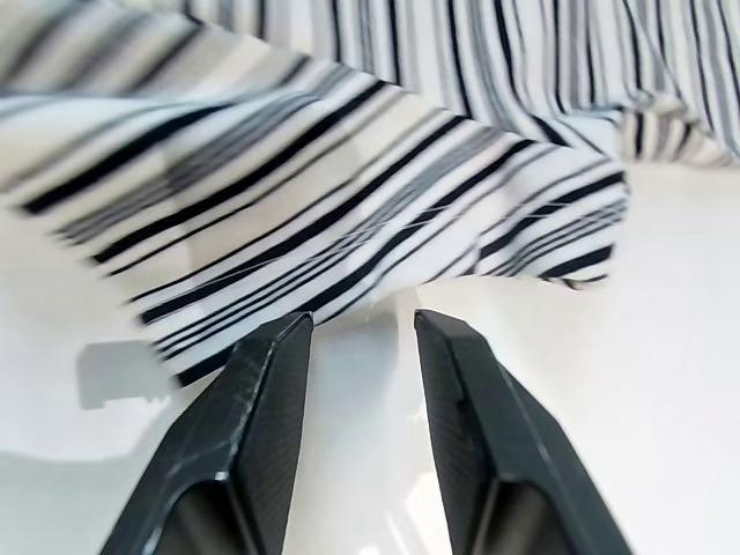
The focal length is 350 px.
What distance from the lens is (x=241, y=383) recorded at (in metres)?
0.063

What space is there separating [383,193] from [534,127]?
2.38 inches

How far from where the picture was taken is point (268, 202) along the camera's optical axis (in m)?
0.095

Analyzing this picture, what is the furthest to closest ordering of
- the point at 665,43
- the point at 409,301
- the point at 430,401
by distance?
the point at 665,43
the point at 409,301
the point at 430,401

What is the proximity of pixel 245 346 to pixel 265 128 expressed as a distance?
5.4 centimetres

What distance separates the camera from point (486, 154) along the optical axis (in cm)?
11.0

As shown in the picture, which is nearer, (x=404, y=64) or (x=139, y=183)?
(x=139, y=183)

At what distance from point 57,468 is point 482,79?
171 mm

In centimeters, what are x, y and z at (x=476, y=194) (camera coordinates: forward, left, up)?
(11.1, -3.4, 3.3)

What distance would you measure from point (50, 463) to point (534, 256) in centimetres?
15.1

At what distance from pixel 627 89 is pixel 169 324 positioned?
7.36 inches

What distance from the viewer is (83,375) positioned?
9.0cm

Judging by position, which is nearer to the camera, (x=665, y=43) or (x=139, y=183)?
(x=139, y=183)

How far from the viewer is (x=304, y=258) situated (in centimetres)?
9.7

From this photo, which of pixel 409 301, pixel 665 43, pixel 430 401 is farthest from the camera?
pixel 665 43

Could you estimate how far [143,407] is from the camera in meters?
0.093

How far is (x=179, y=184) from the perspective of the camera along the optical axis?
0.086 m

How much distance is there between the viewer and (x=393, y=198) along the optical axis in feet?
0.343

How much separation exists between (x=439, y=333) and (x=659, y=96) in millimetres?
151

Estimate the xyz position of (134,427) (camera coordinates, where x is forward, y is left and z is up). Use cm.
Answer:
(9.3, 6.2, -3.4)

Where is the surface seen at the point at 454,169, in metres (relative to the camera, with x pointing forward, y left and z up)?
(0.108, -0.027, 0.040)

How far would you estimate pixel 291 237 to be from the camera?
98 mm

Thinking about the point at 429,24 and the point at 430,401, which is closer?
the point at 430,401
